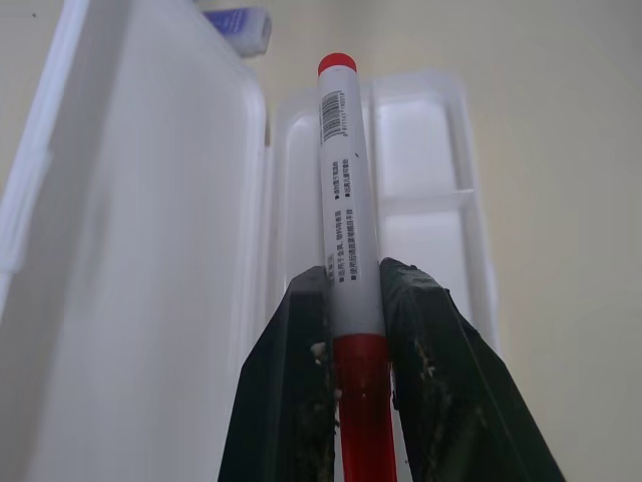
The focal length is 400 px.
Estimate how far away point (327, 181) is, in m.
0.11
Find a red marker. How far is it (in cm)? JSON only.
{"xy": [362, 366], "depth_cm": 8.2}
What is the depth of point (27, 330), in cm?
8.9
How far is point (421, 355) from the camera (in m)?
0.07
